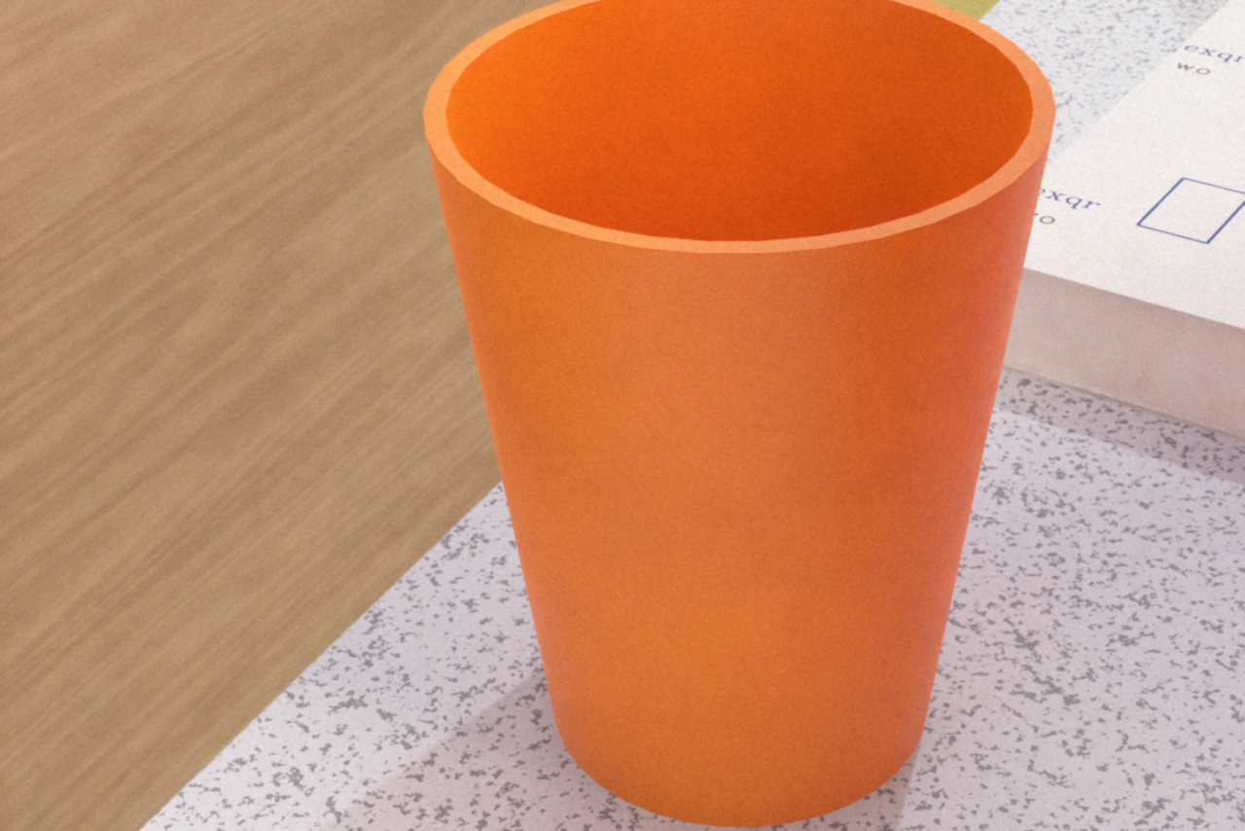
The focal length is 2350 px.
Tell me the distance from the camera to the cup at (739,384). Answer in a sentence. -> The estimated depth of the cup at (739,384) from the camera is 29.8 cm.
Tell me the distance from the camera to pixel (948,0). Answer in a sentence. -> The estimated depth of pixel (948,0) from the camera is 237.6 cm.
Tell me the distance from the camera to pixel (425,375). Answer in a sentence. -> The estimated depth of pixel (425,375) from the camera is 84.3 cm.
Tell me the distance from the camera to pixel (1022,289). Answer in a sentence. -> The estimated depth of pixel (1022,289) from the camera is 44.9 cm.
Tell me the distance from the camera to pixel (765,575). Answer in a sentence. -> The estimated depth of pixel (765,575) from the camera is 31.9 cm.
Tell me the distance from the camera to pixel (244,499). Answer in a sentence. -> The estimated depth of pixel (244,499) from the camera is 76.2 cm.
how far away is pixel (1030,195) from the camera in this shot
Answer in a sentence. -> From the lens, pixel (1030,195) is about 30.6 cm away.
